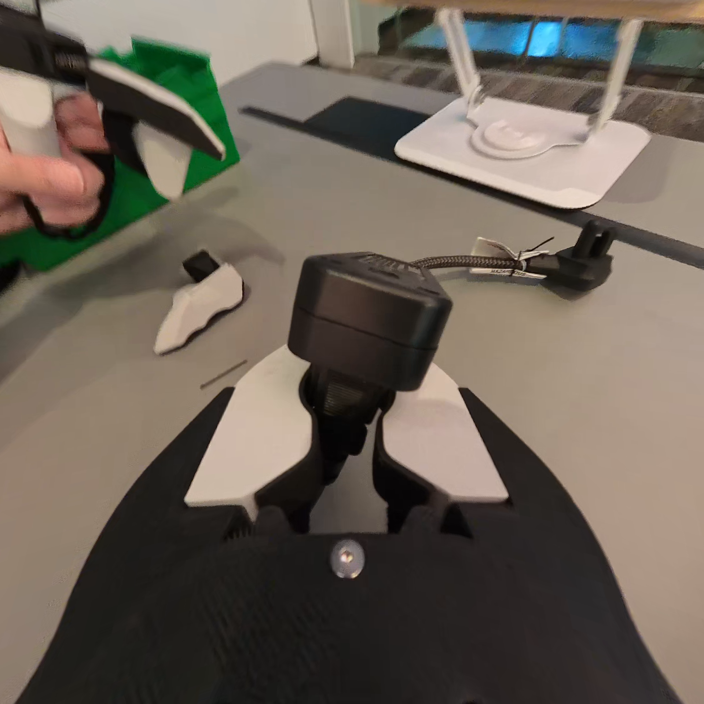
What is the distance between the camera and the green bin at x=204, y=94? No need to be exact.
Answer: 0.32 m.
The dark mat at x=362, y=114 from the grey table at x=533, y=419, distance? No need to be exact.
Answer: 0.46 m.
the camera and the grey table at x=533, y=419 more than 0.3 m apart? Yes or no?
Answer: No.
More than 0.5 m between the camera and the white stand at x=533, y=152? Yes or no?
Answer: No.
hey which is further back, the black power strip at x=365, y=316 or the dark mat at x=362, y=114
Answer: The dark mat.
